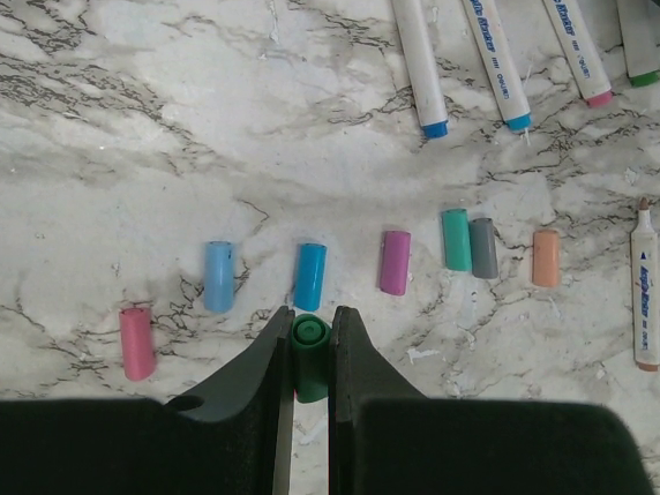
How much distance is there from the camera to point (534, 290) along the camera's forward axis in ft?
0.830

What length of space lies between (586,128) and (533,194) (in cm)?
4.6

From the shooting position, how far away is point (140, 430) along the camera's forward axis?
0.034 meters

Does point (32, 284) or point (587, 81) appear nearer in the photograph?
point (32, 284)

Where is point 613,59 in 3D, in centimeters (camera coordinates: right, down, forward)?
(14.9, -9.9, 23.6)

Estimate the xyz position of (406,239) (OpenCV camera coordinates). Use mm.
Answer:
(37, -4, 219)

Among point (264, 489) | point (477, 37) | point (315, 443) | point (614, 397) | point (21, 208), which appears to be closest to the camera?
point (264, 489)

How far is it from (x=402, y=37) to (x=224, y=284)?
13.6 centimetres

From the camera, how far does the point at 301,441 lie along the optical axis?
23.6 centimetres

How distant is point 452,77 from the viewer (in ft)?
0.709

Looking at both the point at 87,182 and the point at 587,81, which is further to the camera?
the point at 587,81

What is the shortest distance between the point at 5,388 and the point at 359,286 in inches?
6.44

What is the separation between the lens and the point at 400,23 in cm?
20.1

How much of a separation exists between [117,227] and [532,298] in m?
0.218

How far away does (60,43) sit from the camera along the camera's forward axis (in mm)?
175

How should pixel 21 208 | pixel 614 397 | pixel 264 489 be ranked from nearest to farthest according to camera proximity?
pixel 264 489 < pixel 21 208 < pixel 614 397

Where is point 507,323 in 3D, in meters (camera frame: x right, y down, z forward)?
(0.100, 0.043, 0.253)

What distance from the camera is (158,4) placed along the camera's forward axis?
7.11 inches

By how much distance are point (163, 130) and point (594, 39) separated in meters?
0.218

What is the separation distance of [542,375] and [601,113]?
0.153 m

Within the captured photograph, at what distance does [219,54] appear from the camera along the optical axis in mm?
190

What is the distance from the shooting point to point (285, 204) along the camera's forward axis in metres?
0.209

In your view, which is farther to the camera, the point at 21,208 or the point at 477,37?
the point at 477,37
